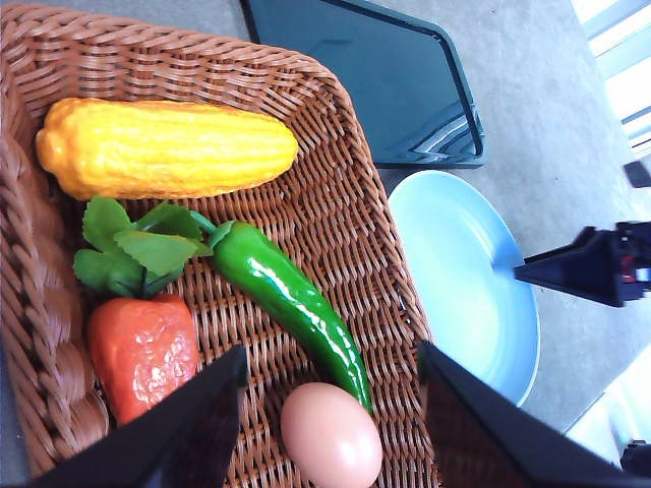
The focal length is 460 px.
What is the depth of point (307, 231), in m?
0.298
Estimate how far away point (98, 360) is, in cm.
18.2
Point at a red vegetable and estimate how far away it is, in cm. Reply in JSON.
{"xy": [140, 340], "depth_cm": 18.3}
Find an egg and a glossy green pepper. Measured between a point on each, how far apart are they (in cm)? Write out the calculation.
Egg: pixel (331, 436), depth ≈ 22.6 cm
Glossy green pepper: pixel (247, 258), depth ≈ 23.6 cm
Offset in the image plane ≈ 9.7 cm
Depth offset = 23.6 - 22.6 = 1.0 cm
Distance = √(offset in the image plane² + depth offset²) = √(9.7² + 1.0²) = 9.8 cm
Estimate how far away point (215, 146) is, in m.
0.224
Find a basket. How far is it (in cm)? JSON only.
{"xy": [323, 210], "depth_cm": 29.2}
